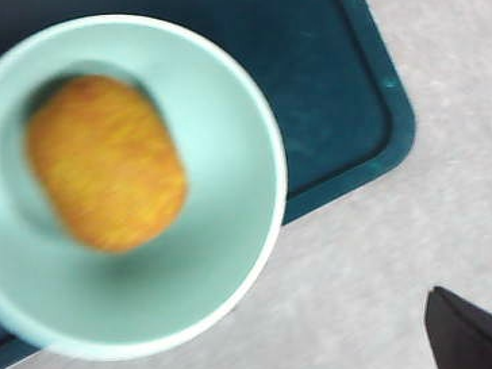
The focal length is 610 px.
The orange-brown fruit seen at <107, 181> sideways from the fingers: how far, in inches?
Left by 1.4 inches
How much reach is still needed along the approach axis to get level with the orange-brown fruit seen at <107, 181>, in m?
0.105 meters
